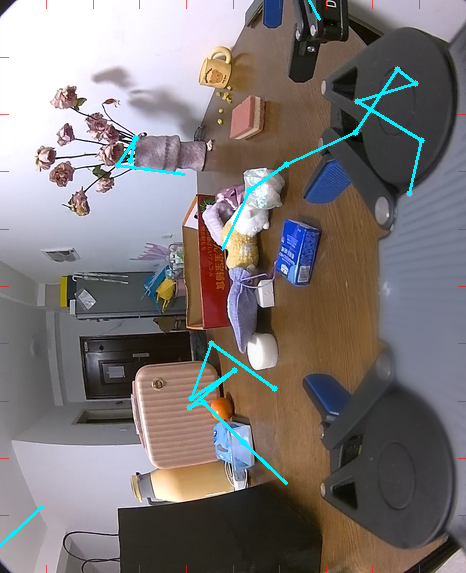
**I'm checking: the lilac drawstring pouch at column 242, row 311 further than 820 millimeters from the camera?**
no

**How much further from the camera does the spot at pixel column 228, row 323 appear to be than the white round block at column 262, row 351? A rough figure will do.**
about 197 millimeters

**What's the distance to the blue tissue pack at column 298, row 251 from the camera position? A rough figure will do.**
about 314 millimeters

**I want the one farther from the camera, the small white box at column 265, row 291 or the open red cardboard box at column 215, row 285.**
the open red cardboard box

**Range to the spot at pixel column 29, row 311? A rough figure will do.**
about 3061 millimeters

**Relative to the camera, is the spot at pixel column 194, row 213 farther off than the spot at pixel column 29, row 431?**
no

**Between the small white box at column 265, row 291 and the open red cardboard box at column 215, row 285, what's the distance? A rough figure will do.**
about 212 millimeters

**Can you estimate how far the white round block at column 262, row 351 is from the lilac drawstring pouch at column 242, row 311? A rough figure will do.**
about 72 millimeters

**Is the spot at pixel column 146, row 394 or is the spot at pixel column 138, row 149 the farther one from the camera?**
the spot at pixel column 138, row 149

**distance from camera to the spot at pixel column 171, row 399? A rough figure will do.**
about 651 millimeters

